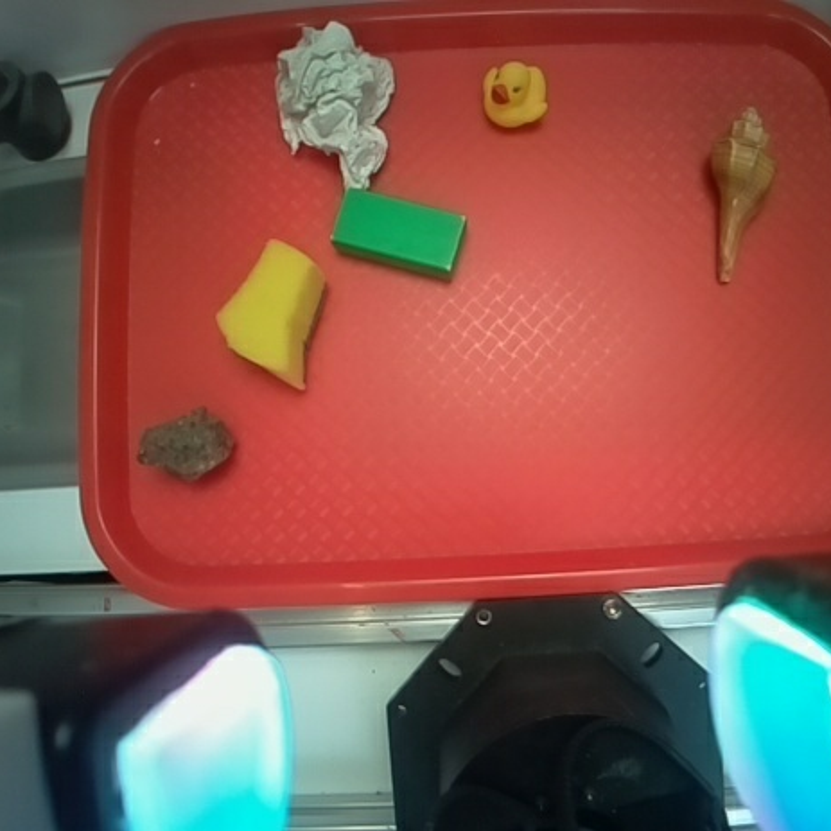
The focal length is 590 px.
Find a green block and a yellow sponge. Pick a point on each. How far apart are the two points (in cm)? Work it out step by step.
Green block: at (401, 236), depth ≈ 28.8 cm
Yellow sponge: at (275, 314), depth ≈ 27.1 cm
Offset in the image plane ≈ 6.9 cm
Depth offset = 28.8 − 27.1 = 1.7 cm
Total distance = √(offset in the image plane² + depth offset²) = √(6.9² + 1.7²) = 7.1 cm
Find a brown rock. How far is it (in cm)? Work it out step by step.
Position in the image: (187, 444)
Edges: (144, 465), (229, 431)
Size in the image = √((229 − 144)² + (465 − 431)²) = 92 px
Actual size ≈ 4.4 cm
Distance = focal length × actual size ÷ size in the image = 590 × 4.4 ÷ 92 = 28.2 cm
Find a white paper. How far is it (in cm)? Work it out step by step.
Position in the image: (334, 94)
Edges: (278, 99), (384, 108)
Size in the image = √((384 − 278)² + (108 − 99)²) = 106 px
Actual size ≈ 5.5 cm
Distance = focal length × actual size ÷ size in the image = 590 × 5.5 ÷ 106 = 30.6 cm
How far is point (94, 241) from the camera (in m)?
0.29
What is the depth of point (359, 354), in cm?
29.4
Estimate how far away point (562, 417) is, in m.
0.29
